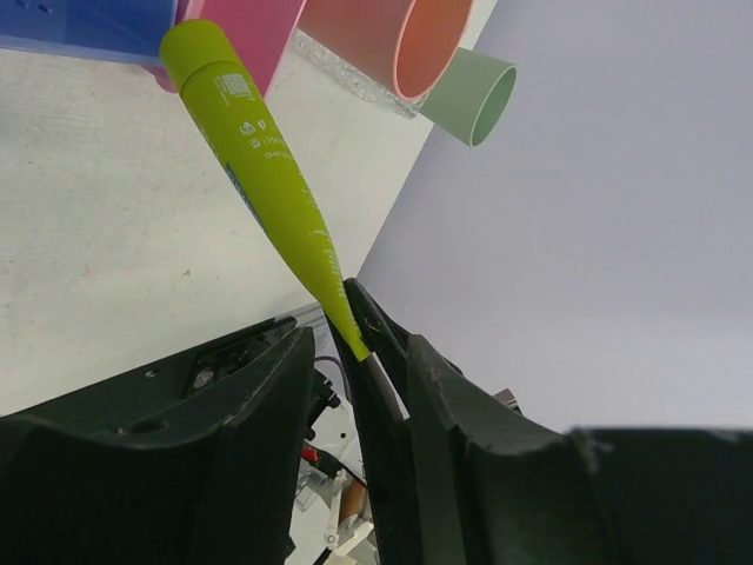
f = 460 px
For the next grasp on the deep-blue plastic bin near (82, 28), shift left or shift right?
left
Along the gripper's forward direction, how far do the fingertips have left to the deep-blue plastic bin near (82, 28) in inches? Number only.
5
